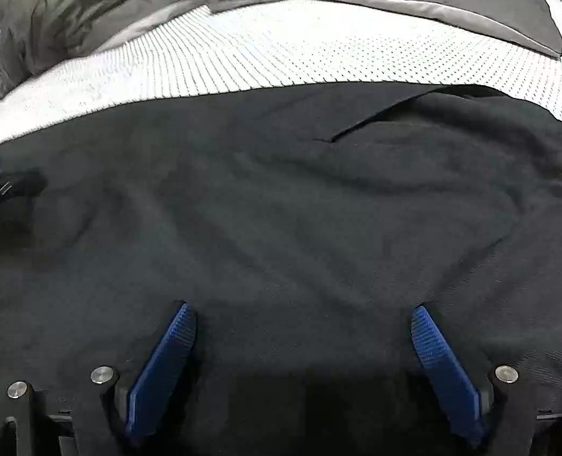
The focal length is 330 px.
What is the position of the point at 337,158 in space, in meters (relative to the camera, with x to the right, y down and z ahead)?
(0.027, -0.033, 0.154)

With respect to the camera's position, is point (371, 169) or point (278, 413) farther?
point (371, 169)

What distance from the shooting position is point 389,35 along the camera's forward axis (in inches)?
13.31

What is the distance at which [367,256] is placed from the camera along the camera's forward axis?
0.408 feet

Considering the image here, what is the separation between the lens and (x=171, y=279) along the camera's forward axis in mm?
133

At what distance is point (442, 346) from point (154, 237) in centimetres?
12.8

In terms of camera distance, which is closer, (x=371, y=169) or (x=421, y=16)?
(x=371, y=169)

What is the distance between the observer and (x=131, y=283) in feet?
0.44

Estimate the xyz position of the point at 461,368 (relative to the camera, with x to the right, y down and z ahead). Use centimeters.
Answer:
(4.6, 3.7, 7.0)

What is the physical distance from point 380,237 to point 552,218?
0.281 ft

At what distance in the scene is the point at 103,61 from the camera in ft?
1.52

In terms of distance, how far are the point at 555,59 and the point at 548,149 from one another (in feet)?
1.05

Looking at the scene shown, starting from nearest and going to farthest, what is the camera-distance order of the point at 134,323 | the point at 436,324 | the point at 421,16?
1. the point at 436,324
2. the point at 134,323
3. the point at 421,16

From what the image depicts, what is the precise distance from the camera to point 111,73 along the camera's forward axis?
15.76 inches

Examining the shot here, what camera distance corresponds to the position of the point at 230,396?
0.325 ft

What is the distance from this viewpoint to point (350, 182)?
146mm

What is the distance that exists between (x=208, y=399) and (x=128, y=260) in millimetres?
77

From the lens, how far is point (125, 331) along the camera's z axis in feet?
0.40

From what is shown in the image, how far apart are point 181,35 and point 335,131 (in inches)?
17.03

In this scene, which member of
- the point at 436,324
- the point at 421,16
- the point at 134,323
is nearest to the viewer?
the point at 436,324

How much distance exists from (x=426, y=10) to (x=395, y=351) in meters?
0.47

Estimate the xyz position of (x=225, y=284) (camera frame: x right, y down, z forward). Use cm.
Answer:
(-2.2, 2.2, 12.8)
